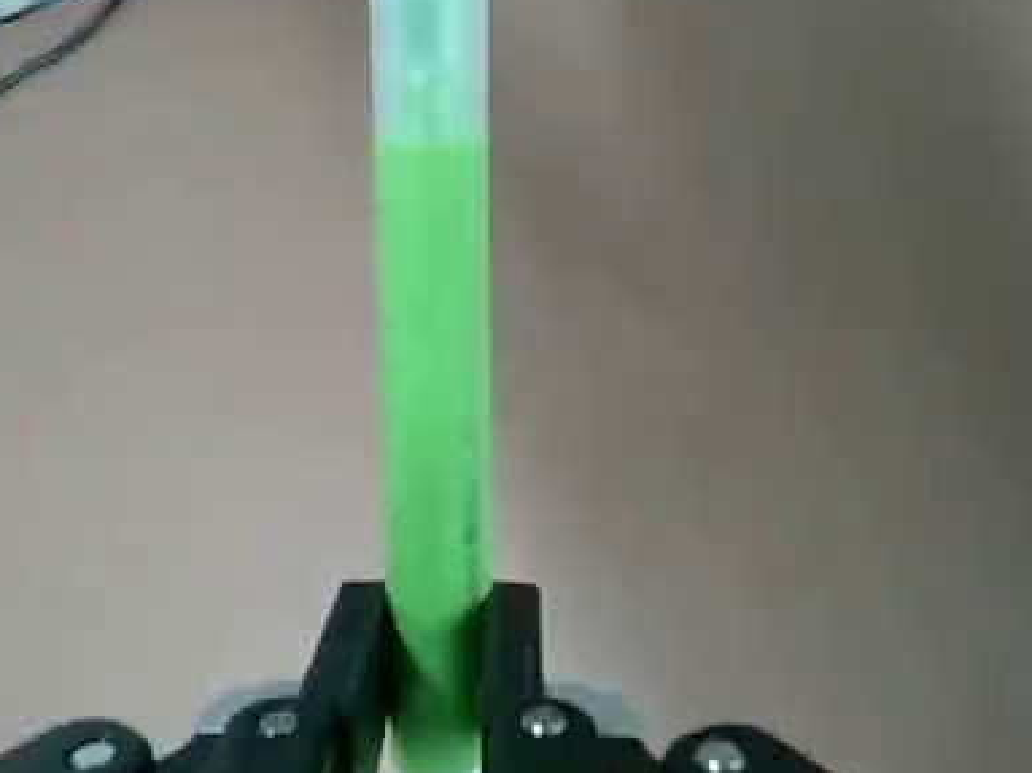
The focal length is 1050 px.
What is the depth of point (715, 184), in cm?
46.5
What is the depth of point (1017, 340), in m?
0.454
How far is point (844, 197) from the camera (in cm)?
46.2
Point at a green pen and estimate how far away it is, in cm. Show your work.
Location: (432, 289)
Edges: (377, 318), (488, 317)
Span in the image = √((488 − 377)² + (318 − 317)²) = 111 px
Real span ≈ 1.4 cm
Depth = focal length × real span / span in the image = 1050 × 1.4 / 111 = 13.2 cm
